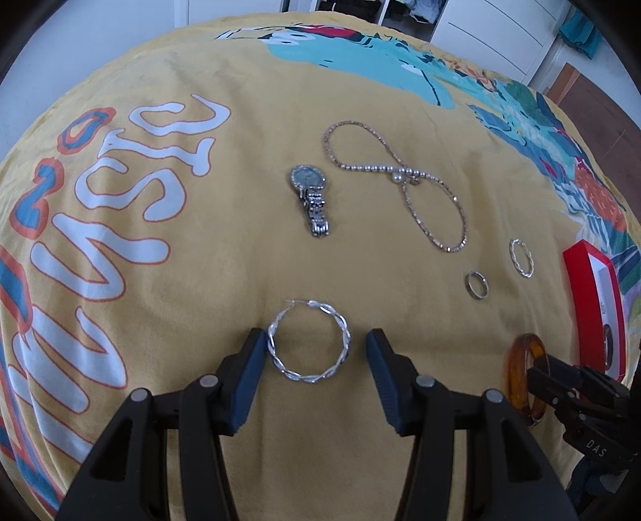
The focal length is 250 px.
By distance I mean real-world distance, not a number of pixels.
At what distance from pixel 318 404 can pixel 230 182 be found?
0.132m

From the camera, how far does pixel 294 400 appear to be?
96mm

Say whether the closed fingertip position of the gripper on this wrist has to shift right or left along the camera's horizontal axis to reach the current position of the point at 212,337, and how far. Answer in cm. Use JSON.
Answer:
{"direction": "left", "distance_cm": 4.6}

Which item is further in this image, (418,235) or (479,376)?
(418,235)

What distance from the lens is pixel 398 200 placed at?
0.523 feet

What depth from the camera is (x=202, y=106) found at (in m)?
0.167

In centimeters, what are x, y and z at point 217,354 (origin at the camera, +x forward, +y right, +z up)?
(9.7, -4.4, -3.7)

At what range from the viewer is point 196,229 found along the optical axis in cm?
12.1

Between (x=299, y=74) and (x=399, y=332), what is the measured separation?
0.286m

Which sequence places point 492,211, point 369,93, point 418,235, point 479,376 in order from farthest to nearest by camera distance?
point 369,93
point 492,211
point 418,235
point 479,376

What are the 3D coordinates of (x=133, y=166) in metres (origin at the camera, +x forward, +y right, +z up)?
(0.129, -0.132, 0.075)

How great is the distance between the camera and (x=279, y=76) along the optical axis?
0.701 feet

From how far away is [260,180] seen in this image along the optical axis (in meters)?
0.144

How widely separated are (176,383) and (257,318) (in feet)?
0.161

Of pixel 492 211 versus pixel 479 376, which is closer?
pixel 479 376

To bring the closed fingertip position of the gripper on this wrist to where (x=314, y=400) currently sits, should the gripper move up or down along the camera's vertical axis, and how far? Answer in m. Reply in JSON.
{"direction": "down", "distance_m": 0.022}

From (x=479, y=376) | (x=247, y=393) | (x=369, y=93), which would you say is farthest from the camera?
(x=369, y=93)

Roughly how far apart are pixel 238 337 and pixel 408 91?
13.81 inches

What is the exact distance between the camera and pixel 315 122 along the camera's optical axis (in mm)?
181

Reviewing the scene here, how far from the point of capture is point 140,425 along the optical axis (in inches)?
1.90

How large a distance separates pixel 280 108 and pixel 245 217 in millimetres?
126

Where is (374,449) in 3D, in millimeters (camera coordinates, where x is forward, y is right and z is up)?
(90, 26, -83)

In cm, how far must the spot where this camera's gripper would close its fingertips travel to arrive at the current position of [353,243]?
5.4

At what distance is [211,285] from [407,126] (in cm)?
22.6

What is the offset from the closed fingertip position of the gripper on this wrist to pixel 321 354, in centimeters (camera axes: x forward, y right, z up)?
(-2.3, 0.2, -0.3)

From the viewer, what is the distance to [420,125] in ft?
0.693
